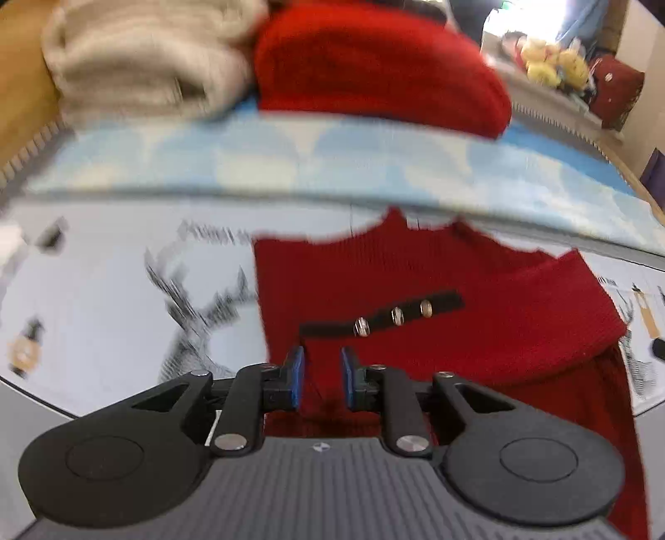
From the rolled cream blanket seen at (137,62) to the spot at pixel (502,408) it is 0.751 m.
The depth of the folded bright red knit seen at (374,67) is 0.485 m.
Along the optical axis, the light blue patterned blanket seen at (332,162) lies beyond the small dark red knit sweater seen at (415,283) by 0.151 m.
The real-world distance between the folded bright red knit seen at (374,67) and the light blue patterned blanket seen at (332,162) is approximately 0.231 m.
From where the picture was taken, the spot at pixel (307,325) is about 0.272 m away.
